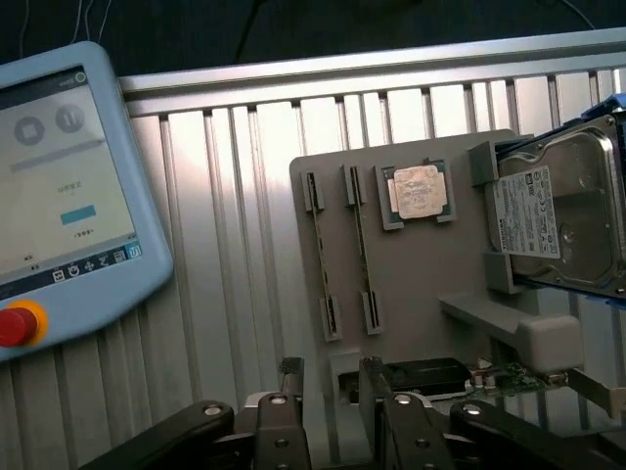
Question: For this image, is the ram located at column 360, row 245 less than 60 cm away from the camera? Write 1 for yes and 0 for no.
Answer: 1

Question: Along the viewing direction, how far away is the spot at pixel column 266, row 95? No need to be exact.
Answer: 35 cm

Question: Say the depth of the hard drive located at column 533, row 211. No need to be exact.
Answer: 27 cm

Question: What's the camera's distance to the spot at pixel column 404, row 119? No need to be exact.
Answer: 35 cm

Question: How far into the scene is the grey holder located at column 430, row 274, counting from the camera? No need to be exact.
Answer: 34 cm

